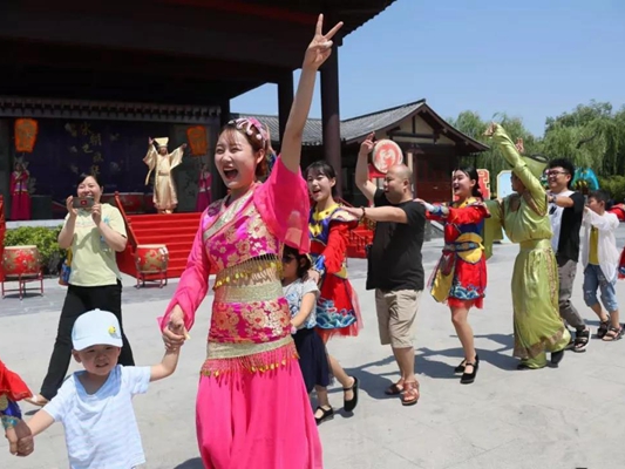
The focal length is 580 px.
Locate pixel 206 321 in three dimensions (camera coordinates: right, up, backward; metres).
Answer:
(-1.24, -1.03, -6.81)

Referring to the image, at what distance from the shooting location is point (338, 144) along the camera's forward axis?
12.6m

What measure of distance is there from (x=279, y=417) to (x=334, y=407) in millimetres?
1703

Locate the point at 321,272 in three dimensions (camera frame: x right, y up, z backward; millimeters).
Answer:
(56, -229, -3481)

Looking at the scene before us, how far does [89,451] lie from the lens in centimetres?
207

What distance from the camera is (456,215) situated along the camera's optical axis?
4.30 m

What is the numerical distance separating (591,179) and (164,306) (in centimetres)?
546

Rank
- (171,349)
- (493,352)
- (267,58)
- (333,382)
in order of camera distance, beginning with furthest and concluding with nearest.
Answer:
(267,58)
(493,352)
(333,382)
(171,349)

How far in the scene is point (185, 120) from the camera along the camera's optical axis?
18651mm

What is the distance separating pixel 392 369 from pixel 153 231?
337 inches

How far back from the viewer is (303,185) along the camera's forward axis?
2181mm

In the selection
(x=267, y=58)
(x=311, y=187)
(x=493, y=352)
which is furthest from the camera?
(x=267, y=58)

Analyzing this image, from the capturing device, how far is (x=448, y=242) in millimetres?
4639

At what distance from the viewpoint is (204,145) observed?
1710 cm

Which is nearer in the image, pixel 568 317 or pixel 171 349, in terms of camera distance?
pixel 171 349

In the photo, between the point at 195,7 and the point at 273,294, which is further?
the point at 195,7

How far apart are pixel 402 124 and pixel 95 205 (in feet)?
63.1

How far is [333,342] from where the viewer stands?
564cm

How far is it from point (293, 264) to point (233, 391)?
3.59ft

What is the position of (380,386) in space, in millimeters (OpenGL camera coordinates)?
(505, -1128, -4309)

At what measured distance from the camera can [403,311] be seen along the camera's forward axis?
382 centimetres

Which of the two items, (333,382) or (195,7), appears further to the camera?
(195,7)

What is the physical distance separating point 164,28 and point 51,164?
8.44 meters
